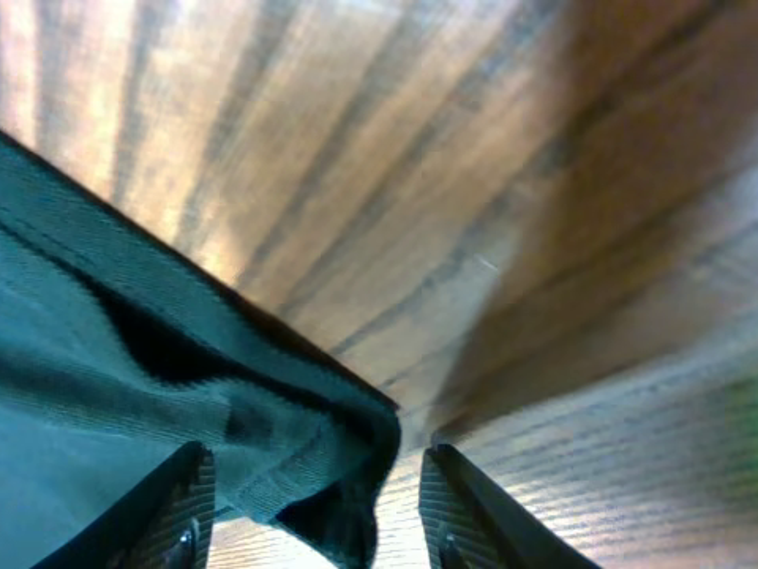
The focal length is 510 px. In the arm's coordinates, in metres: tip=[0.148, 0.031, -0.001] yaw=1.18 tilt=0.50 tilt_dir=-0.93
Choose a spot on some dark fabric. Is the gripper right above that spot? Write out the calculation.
Dark fabric: at (38, 353)
Spot straight below the gripper: (320, 450)
Offset right in the picture: about -0.067 m
Offset up in the picture: about -0.003 m
Picture right, in the arm's axes = (cos(yaw), sin(yaw)) = (cos(1.18), sin(1.18)) = (0.381, 0.925)
Picture up, in the arm's axes = (-sin(yaw), cos(yaw)) = (-0.925, 0.381)
Move = offset right * picture right + offset up * picture up = -0.067 * (0.381, 0.925) + (-0.003) * (-0.925, 0.381) = (-0.023, -0.063) m
New position = tip + move = (0.148, 0.031) + (-0.023, -0.063) = (0.125, -0.032) m
Distance to move = sqrt((-0.023)^2 + (-0.063)^2) = 0.067 m
Lined up (within 0.02 m)? 0.067 >= 0.02, so no
